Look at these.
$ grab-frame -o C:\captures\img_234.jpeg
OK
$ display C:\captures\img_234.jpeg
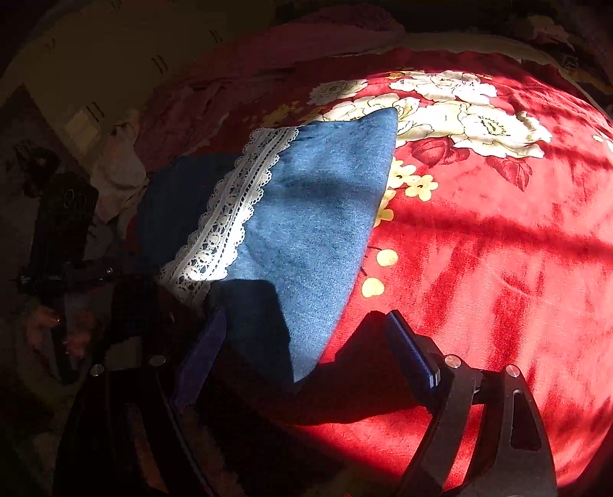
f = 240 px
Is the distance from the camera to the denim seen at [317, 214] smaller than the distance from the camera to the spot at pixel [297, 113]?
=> Yes.
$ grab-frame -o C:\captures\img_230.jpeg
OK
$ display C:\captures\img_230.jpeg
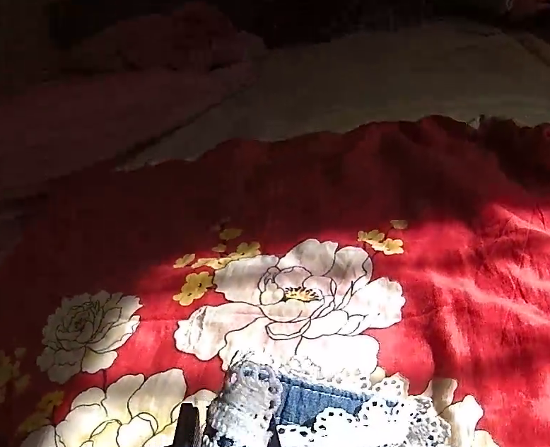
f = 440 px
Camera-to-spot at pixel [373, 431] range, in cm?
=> 12.6 centimetres from the camera.
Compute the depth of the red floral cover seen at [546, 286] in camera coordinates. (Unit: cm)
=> That's 27.3 centimetres.
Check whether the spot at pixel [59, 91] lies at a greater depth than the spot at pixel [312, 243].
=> Yes.
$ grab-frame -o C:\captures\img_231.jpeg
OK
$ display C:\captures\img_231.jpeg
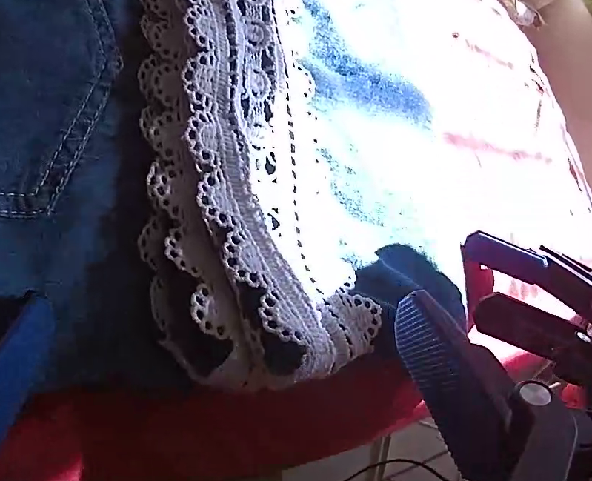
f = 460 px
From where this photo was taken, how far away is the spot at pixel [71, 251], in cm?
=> About 11.1 centimetres.
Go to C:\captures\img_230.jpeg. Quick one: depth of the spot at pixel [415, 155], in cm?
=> Close to 49.1 centimetres.
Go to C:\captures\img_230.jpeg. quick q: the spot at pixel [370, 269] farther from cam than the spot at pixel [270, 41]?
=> No.
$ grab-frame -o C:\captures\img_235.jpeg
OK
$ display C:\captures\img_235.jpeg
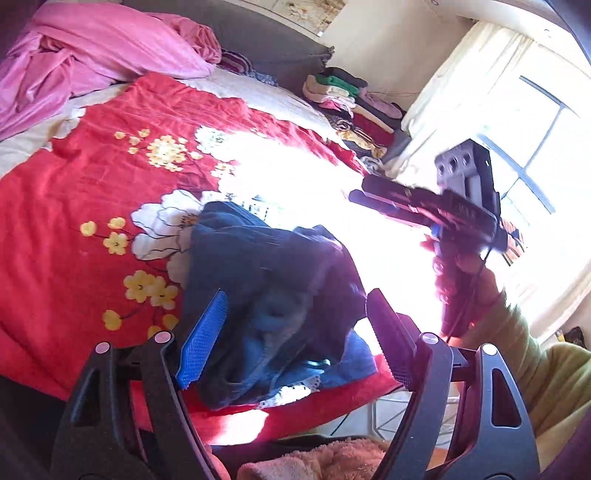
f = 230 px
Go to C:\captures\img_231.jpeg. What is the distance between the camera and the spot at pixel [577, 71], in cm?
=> 151.9 centimetres or so.
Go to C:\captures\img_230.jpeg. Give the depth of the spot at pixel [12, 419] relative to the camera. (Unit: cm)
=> Approximately 28.3 centimetres.
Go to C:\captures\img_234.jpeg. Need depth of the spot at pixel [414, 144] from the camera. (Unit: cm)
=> Maybe 17.8 centimetres.
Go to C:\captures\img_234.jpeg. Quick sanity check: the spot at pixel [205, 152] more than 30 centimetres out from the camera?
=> Yes.
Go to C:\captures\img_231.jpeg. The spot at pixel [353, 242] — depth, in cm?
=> I'd say 18.2 centimetres.
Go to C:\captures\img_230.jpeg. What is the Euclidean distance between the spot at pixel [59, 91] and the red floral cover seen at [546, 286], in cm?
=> My estimate is 81.7 centimetres.
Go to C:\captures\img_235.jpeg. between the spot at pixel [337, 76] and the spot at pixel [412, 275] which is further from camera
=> That would be the spot at pixel [337, 76].
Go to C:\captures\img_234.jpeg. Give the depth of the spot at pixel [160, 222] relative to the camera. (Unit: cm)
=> Roughly 25.7 centimetres.
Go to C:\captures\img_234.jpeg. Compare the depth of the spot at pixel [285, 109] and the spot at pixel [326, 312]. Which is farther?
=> The spot at pixel [285, 109] is the farther one.
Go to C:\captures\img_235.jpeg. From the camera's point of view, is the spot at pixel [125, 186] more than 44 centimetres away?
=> No.
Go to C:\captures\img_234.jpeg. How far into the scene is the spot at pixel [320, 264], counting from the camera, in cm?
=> Maybe 14.4 centimetres.
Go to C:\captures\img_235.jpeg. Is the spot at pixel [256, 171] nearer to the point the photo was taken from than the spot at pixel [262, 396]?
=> No.
